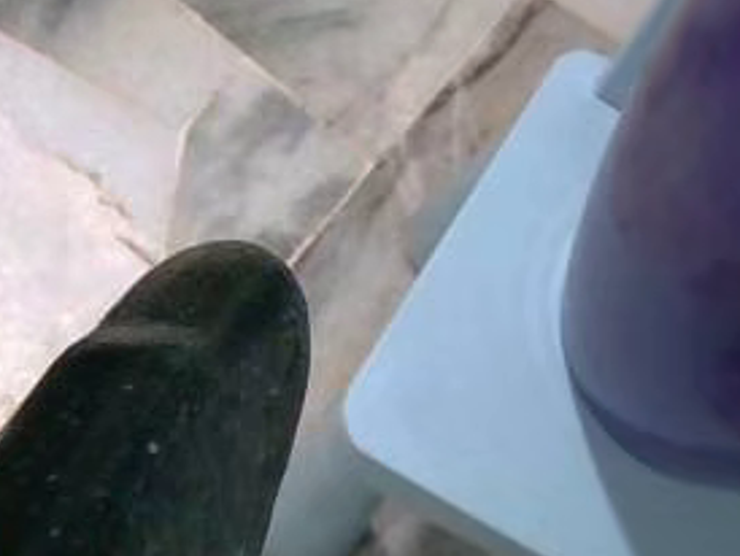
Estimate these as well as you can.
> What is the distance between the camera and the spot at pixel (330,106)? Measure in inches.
Approximately 36.8 inches.
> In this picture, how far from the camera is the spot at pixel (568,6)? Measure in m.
Approximately 1.022 metres.
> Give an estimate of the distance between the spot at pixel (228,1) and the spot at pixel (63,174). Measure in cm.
Approximately 20.5 centimetres.
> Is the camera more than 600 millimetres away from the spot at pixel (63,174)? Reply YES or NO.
YES.
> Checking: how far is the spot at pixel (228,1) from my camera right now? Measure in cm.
Approximately 95.2 centimetres.
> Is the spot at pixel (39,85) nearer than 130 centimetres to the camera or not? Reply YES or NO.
YES.
